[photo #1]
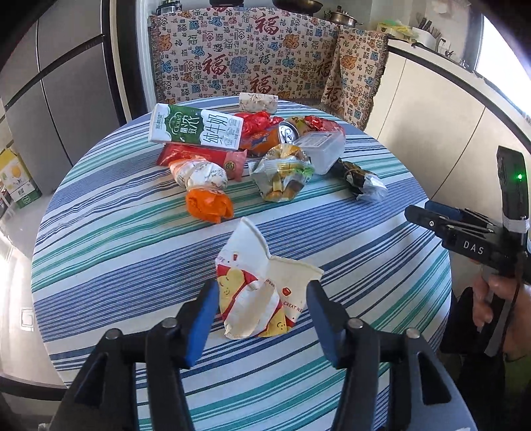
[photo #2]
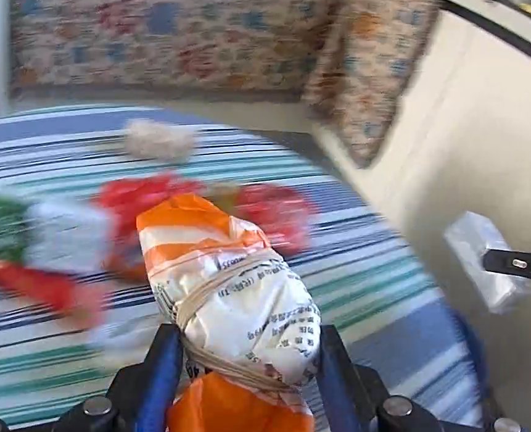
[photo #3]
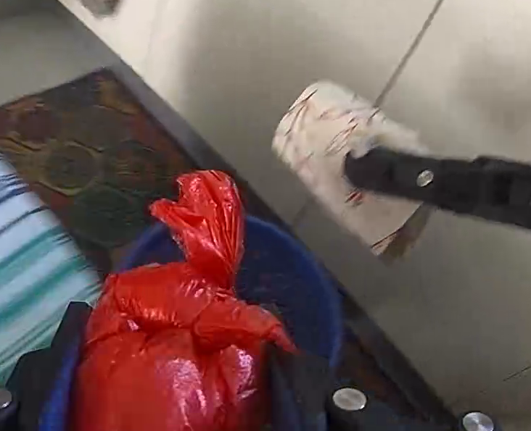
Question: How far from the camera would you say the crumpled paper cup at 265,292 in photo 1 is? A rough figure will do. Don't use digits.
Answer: Fifteen centimetres

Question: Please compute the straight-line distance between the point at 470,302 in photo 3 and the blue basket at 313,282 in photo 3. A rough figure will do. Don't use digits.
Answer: Twenty-five centimetres

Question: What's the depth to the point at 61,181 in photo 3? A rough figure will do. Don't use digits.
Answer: Seventy-four centimetres

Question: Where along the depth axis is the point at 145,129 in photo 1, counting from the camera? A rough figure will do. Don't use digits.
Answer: Thirty-two centimetres

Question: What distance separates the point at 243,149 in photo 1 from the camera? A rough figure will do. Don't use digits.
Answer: Twenty-seven centimetres

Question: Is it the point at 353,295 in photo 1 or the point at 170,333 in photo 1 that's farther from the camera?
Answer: The point at 353,295 in photo 1

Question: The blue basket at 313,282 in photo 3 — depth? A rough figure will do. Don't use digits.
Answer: Fifty-four centimetres

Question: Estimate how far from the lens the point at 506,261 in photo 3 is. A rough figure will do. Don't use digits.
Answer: Fifty-three centimetres

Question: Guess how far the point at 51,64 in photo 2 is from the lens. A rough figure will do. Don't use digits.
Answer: Eighty-six centimetres

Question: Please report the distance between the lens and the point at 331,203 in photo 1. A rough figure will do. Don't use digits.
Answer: Twenty-four centimetres

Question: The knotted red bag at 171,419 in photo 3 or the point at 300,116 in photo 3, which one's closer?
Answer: The knotted red bag at 171,419 in photo 3

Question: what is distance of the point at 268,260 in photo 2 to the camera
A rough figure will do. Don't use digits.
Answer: Thirteen centimetres

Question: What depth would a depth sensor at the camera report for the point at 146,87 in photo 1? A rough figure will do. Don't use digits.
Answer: Sixty-six centimetres

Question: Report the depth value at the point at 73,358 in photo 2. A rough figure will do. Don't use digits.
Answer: Twenty-three centimetres

